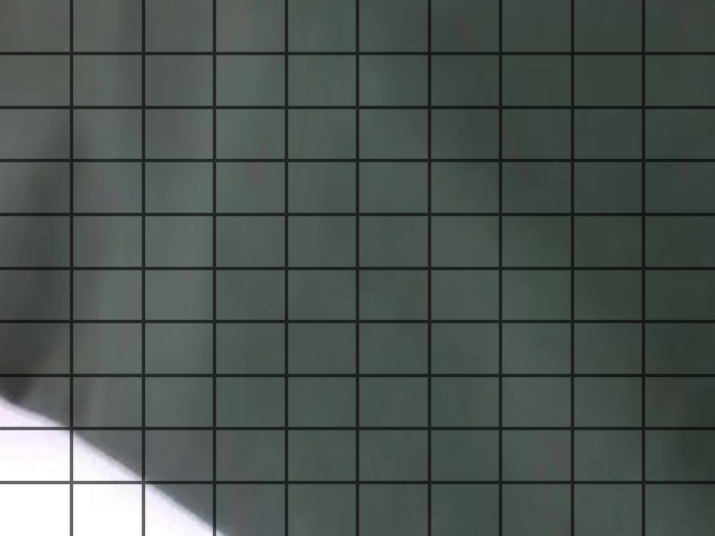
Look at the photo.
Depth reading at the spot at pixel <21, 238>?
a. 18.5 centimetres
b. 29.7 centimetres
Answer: b
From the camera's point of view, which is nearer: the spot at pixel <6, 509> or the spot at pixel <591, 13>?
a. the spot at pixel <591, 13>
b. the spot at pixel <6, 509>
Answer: a
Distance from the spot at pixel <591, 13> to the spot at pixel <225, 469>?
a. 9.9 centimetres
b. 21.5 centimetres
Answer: a
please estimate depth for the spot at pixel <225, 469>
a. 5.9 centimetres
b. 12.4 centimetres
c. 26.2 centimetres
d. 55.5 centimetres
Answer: c
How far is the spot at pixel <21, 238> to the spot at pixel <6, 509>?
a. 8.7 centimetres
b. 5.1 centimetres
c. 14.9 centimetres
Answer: b
